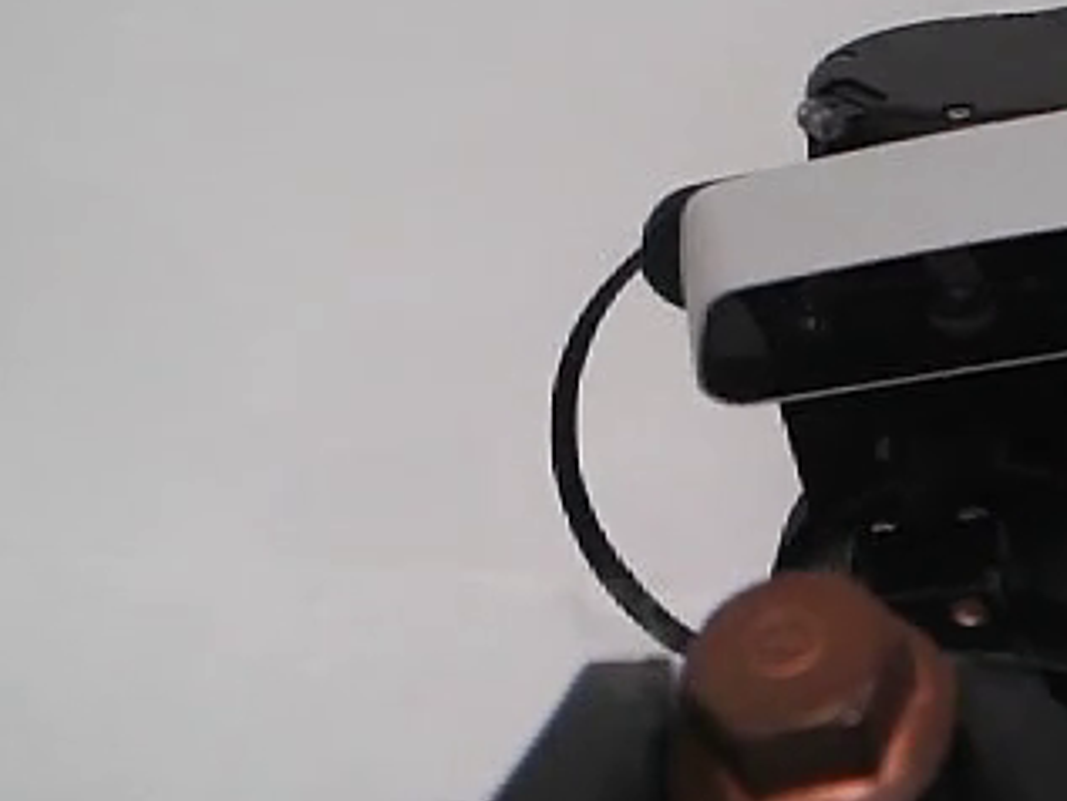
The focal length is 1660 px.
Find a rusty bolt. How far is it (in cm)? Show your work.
Pixel: (816, 738)
Edges: (684, 711), (954, 711)
Span in pixels = 954 - 684 = 270 px
Physical span ~ 1.7 cm
Distance from the camera = focal length * physical span / span in pixels = 1660 * 1.7 / 270 = 10.5 cm
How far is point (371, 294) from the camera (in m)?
0.679
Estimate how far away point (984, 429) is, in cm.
24.7
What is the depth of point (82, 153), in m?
0.644
